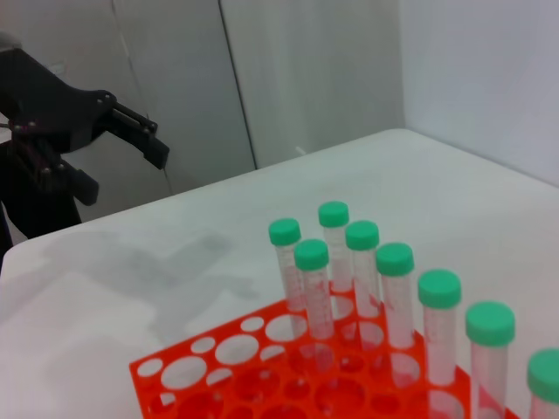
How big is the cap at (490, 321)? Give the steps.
True size ≈ 2.0 cm
Edges: (490, 301), (490, 346)
Size in pixels = 346 − 301 = 45 px
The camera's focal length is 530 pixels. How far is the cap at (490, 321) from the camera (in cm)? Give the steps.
Depth = focal length × true size ÷ size in pixels = 530 × 2.0 ÷ 45 = 23.6 cm
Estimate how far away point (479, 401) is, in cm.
25.6
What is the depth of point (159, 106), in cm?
174.0
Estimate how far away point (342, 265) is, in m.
0.363
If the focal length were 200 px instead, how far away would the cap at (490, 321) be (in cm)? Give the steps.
Depth = focal length × true size ÷ size in pixels = 200 × 2.0 ÷ 45 = 8.9 cm
